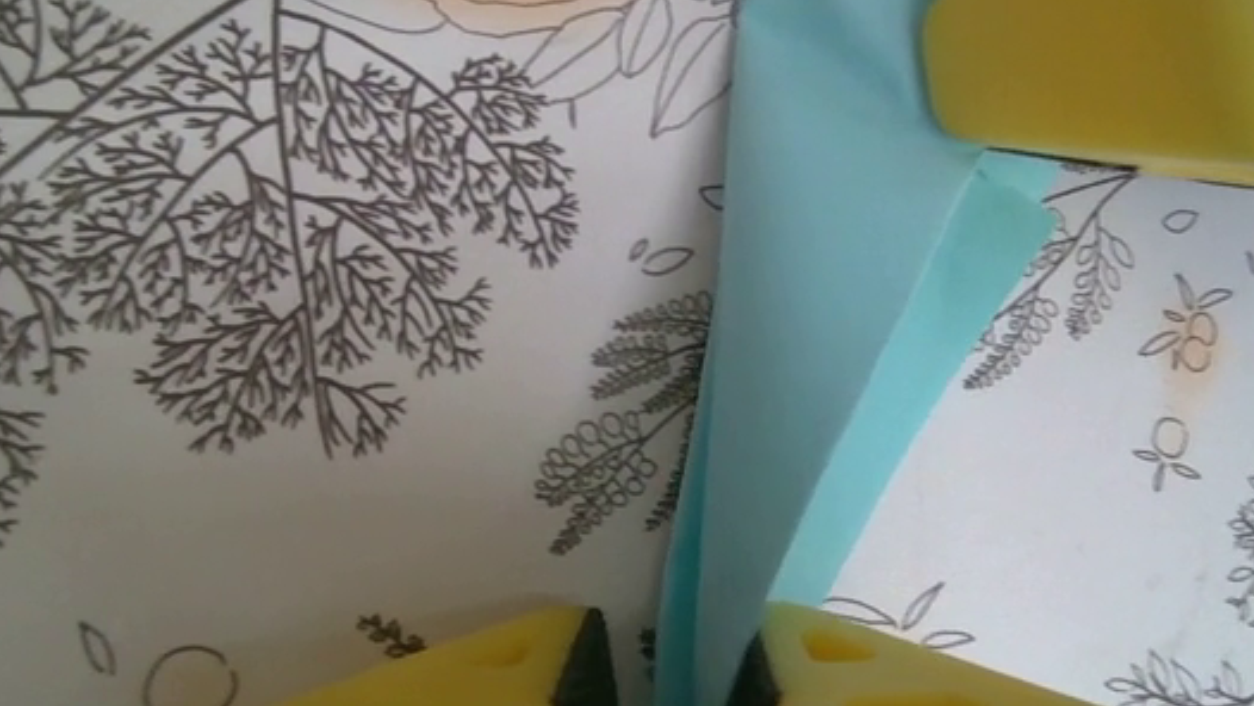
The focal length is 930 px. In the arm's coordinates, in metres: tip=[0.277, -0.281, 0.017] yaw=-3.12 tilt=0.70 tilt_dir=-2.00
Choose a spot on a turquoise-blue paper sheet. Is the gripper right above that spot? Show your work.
Turquoise-blue paper sheet: pixel (833, 325)
Going straight down, the gripper lands at: (662, 639)
Gap right in the picture ≈ 0.020 m
Gap up in the picture ≈ 0.033 m
Picture right, in the arm's axes = (cos(yaw), sin(yaw)) = (cos(-3.12), sin(-3.12)) = (-1.000, -0.022)
Picture up, in the arm's axes = (-sin(yaw), cos(yaw)) = (0.022, -1.000)
Move = gap right · picture right + gap up · picture up = 0.020 · (-1.000, -0.022) + 0.033 · (0.022, -1.000) = (-0.019, -0.033) m
Target = tip + move = (0.277, -0.281) + (-0.019, -0.033) = (0.258, -0.314) m
Distance to move = √((-0.019)² + (-0.033)²) = 0.038 m
Lined up (within 0.02 m)? 0.038 ≥ 0.02, so no
